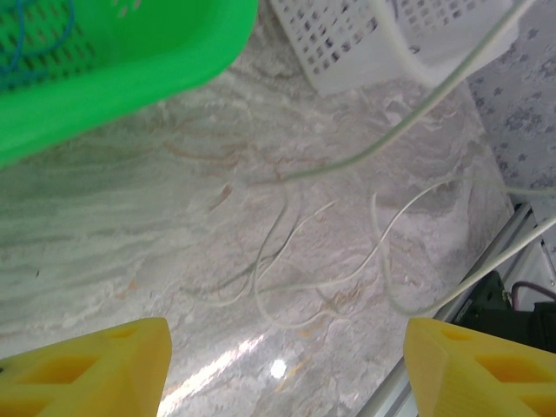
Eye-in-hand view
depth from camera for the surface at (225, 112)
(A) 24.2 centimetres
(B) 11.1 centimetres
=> (A)
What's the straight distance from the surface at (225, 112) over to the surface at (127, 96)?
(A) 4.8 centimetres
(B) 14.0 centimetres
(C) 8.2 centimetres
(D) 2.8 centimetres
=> (B)
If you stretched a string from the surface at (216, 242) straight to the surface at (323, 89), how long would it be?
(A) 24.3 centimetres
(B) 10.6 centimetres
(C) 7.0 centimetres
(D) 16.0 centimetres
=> (D)
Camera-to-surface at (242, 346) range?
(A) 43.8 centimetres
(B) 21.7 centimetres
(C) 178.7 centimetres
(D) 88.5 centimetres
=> (B)
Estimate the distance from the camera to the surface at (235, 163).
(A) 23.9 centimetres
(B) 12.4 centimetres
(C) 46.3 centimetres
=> (A)
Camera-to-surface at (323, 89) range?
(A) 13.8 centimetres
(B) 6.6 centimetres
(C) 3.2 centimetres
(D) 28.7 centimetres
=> (D)
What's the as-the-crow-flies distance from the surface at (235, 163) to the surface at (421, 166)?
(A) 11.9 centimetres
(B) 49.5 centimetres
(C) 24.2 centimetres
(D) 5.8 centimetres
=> (C)
